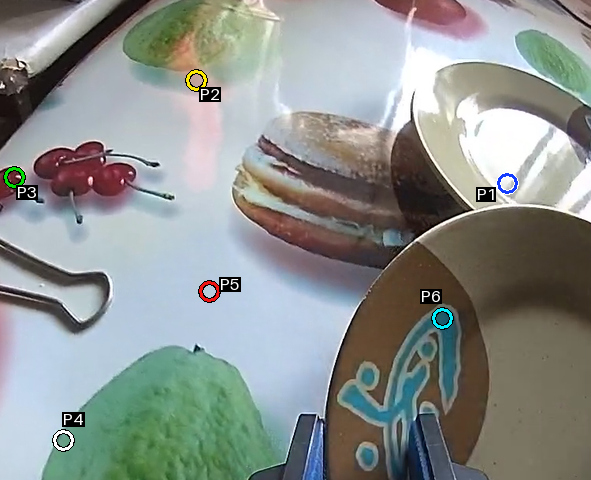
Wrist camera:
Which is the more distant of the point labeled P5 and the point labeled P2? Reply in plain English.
That would be the point labeled P2.
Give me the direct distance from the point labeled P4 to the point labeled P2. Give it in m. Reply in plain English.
About 0.174 m, straight-line.
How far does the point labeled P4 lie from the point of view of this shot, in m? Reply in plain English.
0.127 m or so.
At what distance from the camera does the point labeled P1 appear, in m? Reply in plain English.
0.208 m or so.
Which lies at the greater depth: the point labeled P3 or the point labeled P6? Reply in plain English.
The point labeled P3, I'd say.
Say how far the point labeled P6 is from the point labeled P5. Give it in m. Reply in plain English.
The distance is about 0.079 m.
